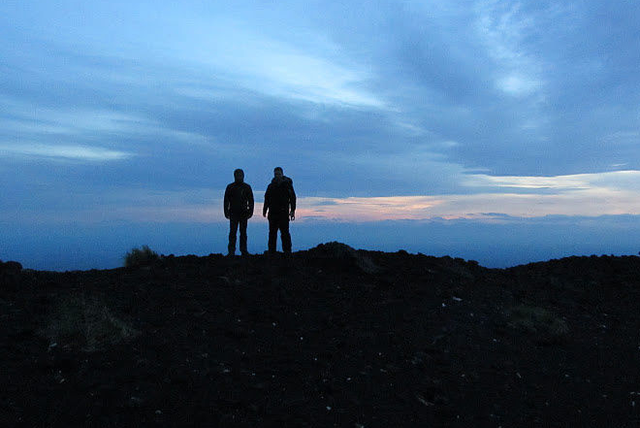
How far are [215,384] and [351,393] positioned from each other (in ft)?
6.29

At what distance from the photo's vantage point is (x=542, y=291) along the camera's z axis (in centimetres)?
1270

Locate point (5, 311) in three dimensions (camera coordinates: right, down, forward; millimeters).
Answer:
(-5641, 1740, 9186)

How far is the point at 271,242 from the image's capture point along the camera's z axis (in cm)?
1505

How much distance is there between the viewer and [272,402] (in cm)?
696

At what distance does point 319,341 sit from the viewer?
8710 millimetres

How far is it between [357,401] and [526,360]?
139 inches

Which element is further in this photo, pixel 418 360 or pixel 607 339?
pixel 607 339

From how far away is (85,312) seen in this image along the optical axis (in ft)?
28.6

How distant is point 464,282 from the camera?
11.8 metres

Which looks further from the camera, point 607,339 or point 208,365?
point 607,339

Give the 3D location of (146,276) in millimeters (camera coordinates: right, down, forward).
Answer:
(-3781, 1358, 11183)

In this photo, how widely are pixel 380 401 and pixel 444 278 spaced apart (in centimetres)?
505

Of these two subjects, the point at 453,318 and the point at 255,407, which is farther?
the point at 453,318

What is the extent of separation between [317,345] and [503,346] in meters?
3.42

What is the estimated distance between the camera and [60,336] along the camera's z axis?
8252 mm

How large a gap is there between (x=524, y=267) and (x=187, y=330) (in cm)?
1067

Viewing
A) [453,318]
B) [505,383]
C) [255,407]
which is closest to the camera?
[255,407]

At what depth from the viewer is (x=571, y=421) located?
24.1 ft

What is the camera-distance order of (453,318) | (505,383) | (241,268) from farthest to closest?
(241,268), (453,318), (505,383)

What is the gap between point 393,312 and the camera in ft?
32.4

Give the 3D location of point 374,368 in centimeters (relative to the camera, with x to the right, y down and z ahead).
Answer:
(86, 241, 804)

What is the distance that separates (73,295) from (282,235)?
21.2 feet
